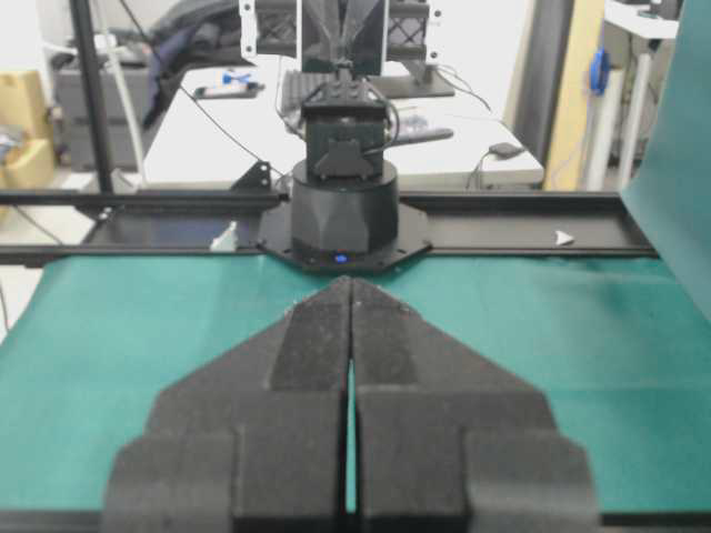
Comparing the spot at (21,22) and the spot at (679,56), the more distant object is the spot at (21,22).
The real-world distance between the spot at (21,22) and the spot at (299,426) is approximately 373 centimetres.
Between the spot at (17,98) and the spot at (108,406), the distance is 315 centimetres.
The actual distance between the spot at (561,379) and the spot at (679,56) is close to 36 centimetres.
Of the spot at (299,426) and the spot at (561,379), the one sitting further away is the spot at (561,379).
